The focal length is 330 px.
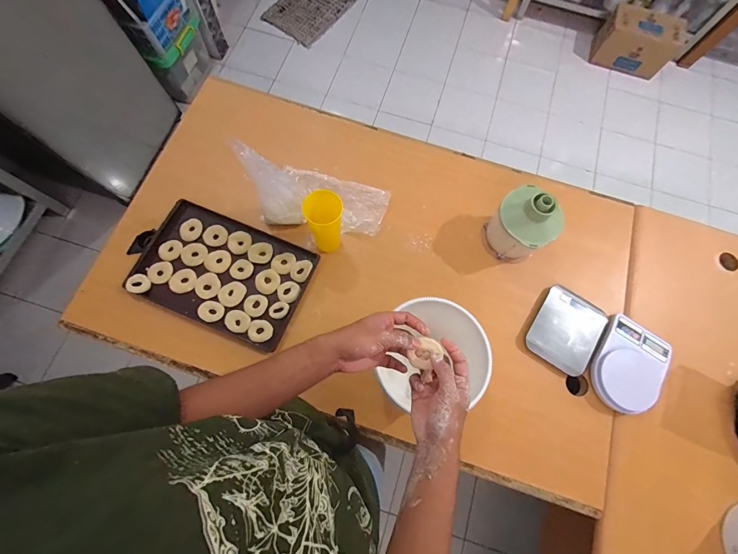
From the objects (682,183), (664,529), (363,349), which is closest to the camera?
(363,349)

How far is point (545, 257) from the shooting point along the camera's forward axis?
79.1 cm

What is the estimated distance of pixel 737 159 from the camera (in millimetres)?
1755

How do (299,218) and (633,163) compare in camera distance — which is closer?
(299,218)

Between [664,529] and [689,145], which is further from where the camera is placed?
[689,145]

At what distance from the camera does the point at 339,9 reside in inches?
74.66

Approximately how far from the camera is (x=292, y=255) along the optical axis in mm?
774

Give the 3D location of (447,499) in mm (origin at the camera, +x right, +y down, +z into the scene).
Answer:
(91, 261, 389)

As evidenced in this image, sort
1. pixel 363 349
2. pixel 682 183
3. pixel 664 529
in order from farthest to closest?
pixel 682 183 > pixel 664 529 > pixel 363 349

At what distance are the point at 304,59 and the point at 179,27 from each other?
599 millimetres

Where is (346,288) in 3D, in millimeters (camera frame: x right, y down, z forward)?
(-53, 27, 775)

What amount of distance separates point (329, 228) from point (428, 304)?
0.241 meters

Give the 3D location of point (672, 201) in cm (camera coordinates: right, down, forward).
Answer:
(146.3, -36.6, 160.4)

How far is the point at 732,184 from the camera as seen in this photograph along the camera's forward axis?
1716mm

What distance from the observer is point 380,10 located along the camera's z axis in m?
1.871

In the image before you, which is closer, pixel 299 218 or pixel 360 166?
pixel 299 218

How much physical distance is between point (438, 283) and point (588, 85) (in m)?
1.786

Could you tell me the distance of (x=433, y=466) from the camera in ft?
1.326

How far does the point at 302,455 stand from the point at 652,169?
2096 millimetres

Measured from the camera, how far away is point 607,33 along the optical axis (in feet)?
5.649

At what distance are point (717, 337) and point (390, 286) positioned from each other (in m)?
0.764

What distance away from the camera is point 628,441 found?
68.3 cm

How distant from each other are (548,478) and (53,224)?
7.029 feet
